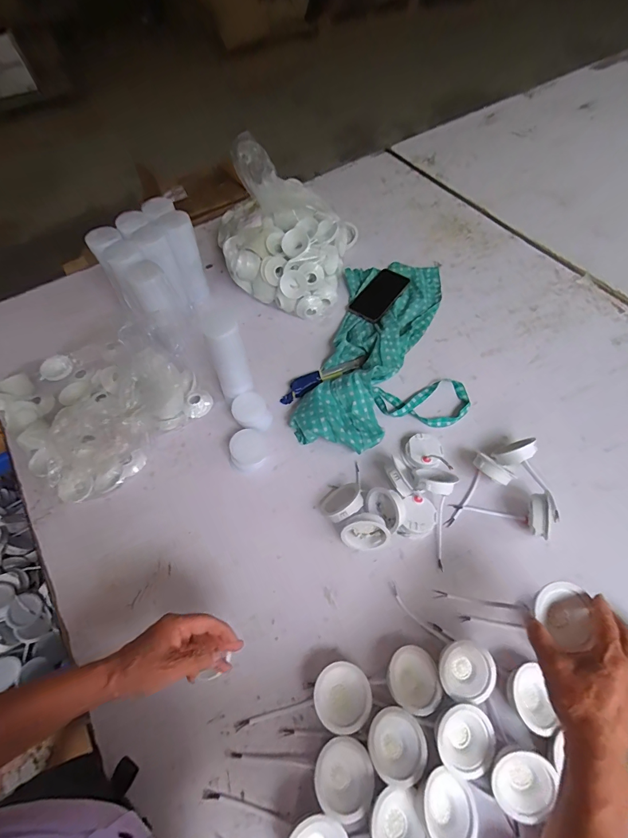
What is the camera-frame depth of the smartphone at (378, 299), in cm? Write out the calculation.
Edge pixels: (397, 272), (359, 317)
True span across the view ≈ 13.2 cm
Apparent span = √((397 - 359)² + (317 - 272)²) = 59 px
Focal length ≈ 390 px
Depth = focal length · true span / apparent span = 390 · 13.2 / 59 = 87.3 cm
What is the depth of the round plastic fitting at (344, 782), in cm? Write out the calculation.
Edge pixels: (346, 736), (347, 828)
True span across the view ≈ 10.8 cm
Apparent span = √((347 - 346)² + (828 - 736)²) = 92 px
Depth = focal length · true span / apparent span = 390 · 10.8 / 92 = 45.8 cm
